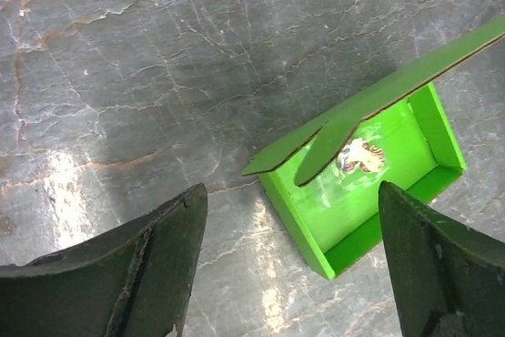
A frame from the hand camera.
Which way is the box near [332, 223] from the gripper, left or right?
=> right
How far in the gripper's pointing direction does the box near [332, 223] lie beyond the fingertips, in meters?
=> 0.029 meters
